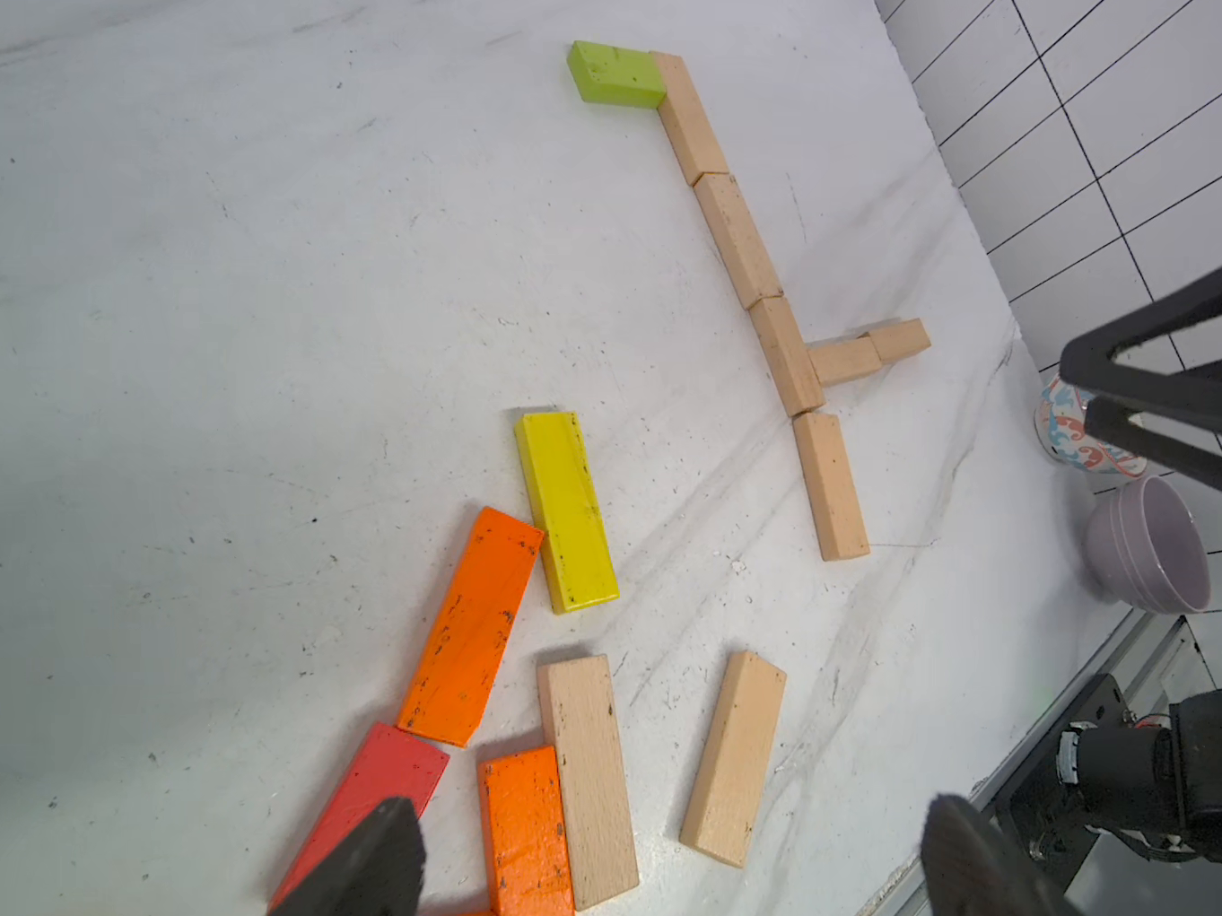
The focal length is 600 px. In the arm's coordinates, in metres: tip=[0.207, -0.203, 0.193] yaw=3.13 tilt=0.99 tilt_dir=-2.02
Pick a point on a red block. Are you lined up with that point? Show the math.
Red block: pixel (398, 763)
Where the gripper would land if lowered straight down: (413, 777)
Gap right in the image: about -0.009 m
Gap up in the image: about 0.004 m
Image right, in the arm's axes = (cos(yaw), sin(yaw)) = (cos(3.13), sin(3.13)) = (-1.000, 0.012)
Image up, in the arm's axes = (-sin(yaw), cos(yaw)) = (-0.012, -1.000)
Move = gap right * image right + gap up * image up = -0.009 * (-1.000, 0.012) + 0.004 * (-0.012, -1.000) = (0.009, -0.004) m
New position = tip + move = (0.207, -0.203) + (0.009, -0.004) = (0.216, -0.207) m
Distance to move = sqrt(0.009^2 + (-0.004)^2) = 0.010 m
Lined up (within 0.02 m)? 0.010 < 0.02, so yes
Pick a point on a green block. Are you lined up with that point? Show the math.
Green block: pixel (620, 76)
Where the gripper would land if lowered straight down: (413, 777)
Gap right in the image: about 0.066 m
Gap up in the image: about 0.380 m
Image right, in the arm's axes = (cos(yaw), sin(yaw)) = (cos(3.13), sin(3.13)) = (-1.000, 0.012)
Image up, in the arm's axes = (-sin(yaw), cos(yaw)) = (-0.012, -1.000)
Move = gap right * image right + gap up * image up = 0.066 * (-1.000, 0.012) + 0.380 * (-0.012, -1.000) = (-0.071, -0.379) m
New position = tip + move = (0.207, -0.203) + (-0.071, -0.379) = (0.136, -0.582) m
Distance to move = sqrt((-0.071)^2 + (-0.379)^2) = 0.386 m
Lined up (within 0.02 m)? 0.386 >= 0.02, so no
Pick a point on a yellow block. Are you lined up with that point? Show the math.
Yellow block: pixel (548, 435)
Where the gripper would land if lowered straight down: (413, 777)
Gap right in the image: about 0.038 m
Gap up in the image: about 0.137 m
Image right, in the arm's axes = (cos(yaw), sin(yaw)) = (cos(3.13), sin(3.13)) = (-1.000, 0.012)
Image up, in the arm's axes = (-sin(yaw), cos(yaw)) = (-0.012, -1.000)
Move = gap right * image right + gap up * image up = 0.038 * (-1.000, 0.012) + 0.137 * (-0.012, -1.000) = (-0.040, -0.137) m
New position = tip + move = (0.207, -0.203) + (-0.040, -0.137) = (0.167, -0.340) m
Distance to move = sqrt((-0.040)^2 + (-0.137)^2) = 0.143 m
Lined up (within 0.02 m)? 0.143 >= 0.02, so no
